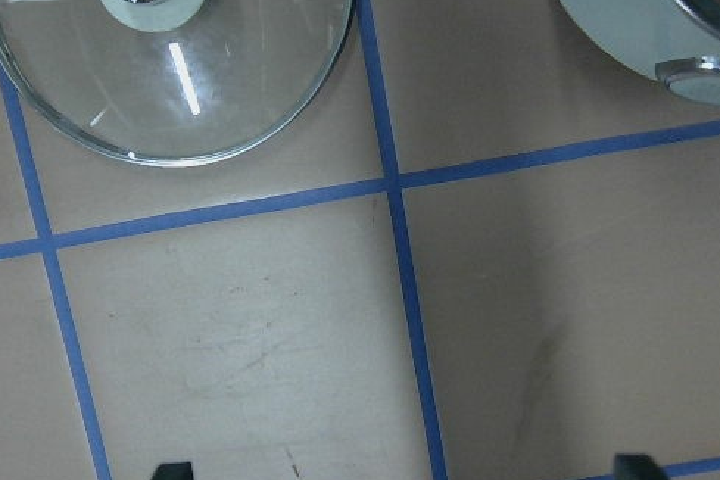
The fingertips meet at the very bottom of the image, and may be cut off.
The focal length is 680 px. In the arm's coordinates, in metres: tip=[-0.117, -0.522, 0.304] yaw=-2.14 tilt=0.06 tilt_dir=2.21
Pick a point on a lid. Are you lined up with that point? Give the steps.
Lid: pixel (167, 13)
Where the gripper would land: (373, 243)
Gap right in the picture: about -0.122 m
Gap up in the picture: about 0.145 m
Picture right, in the arm's axes = (cos(yaw), sin(yaw)) = (cos(-2.14), sin(-2.14)) = (-0.539, -0.842)
Picture up, in the arm's axes = (-sin(yaw), cos(yaw)) = (0.842, -0.539)
Move = gap right * picture right + gap up * picture up = -0.122 * (-0.539, -0.842) + 0.145 * (0.842, -0.539) = (0.188, 0.025) m
Target = tip + move = (-0.117, -0.522) + (0.188, 0.025) = (0.071, -0.497) m
Distance to move = sqrt(0.188^2 + 0.025^2) = 0.190 m
Lined up (within 0.02 m)? 0.190 >= 0.02, so no
